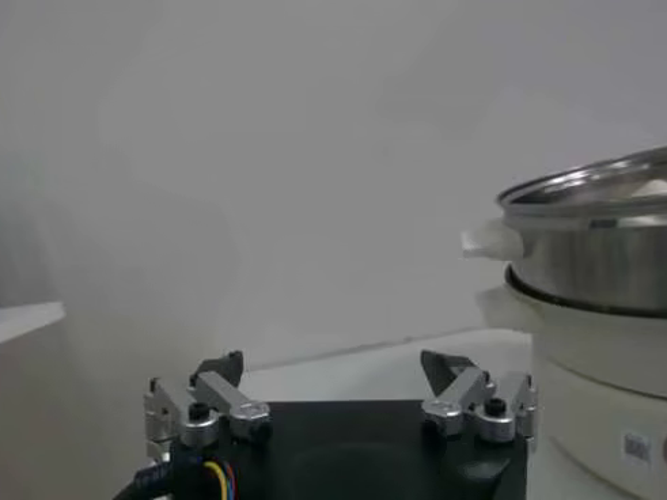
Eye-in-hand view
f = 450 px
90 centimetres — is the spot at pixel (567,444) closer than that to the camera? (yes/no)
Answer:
yes
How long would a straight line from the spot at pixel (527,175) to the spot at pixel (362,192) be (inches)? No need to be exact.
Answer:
9
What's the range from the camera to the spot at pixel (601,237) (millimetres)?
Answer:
281
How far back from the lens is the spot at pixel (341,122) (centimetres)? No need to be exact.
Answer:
65
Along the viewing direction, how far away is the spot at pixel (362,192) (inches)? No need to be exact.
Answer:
26
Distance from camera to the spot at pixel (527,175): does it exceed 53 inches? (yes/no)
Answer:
no
